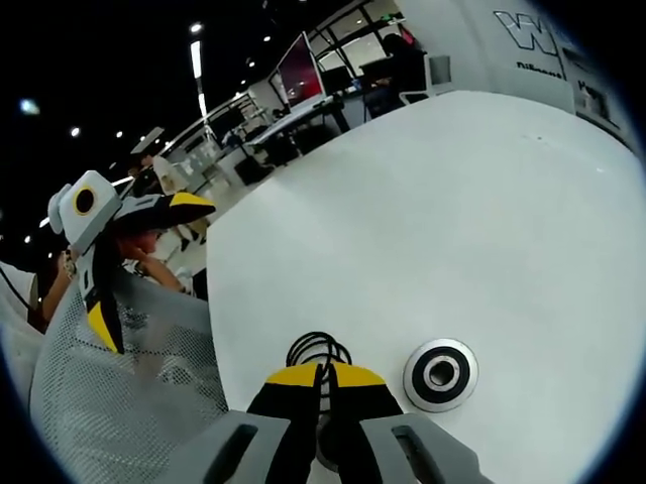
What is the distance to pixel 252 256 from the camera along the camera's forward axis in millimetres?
275

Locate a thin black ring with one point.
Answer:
[320, 349]

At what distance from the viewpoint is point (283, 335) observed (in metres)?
0.169

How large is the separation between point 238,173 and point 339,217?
11.204 ft

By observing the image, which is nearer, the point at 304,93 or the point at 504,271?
the point at 504,271

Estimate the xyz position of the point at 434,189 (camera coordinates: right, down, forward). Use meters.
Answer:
(0.126, -0.078, 0.215)

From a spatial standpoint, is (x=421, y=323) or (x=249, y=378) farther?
(x=249, y=378)

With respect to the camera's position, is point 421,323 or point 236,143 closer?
point 421,323

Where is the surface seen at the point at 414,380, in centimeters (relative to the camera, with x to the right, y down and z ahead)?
(4.6, 6.5, 9.1)

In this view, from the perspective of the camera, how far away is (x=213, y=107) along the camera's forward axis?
11.083 ft

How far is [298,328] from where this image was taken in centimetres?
16.9

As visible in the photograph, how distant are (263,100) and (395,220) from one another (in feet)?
16.839

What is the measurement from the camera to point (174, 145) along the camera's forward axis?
11.269ft

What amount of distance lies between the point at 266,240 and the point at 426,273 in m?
0.213

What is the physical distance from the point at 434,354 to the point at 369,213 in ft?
0.558

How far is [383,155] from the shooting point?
1.077 ft

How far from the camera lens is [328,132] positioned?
195.9 cm

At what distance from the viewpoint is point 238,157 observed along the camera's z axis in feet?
9.636
